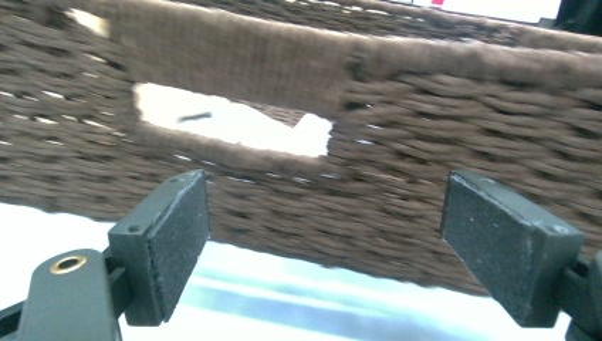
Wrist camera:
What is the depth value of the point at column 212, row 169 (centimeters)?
Approximately 14.4cm.
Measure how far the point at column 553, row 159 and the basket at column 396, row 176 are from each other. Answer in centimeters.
Approximately 5.8cm.
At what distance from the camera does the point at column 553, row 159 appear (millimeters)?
Approximately 116mm.
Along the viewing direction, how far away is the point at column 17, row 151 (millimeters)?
Approximately 151mm.
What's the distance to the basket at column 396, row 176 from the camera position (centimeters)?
Approximately 12.9cm.
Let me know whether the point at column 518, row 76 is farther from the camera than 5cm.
Yes.
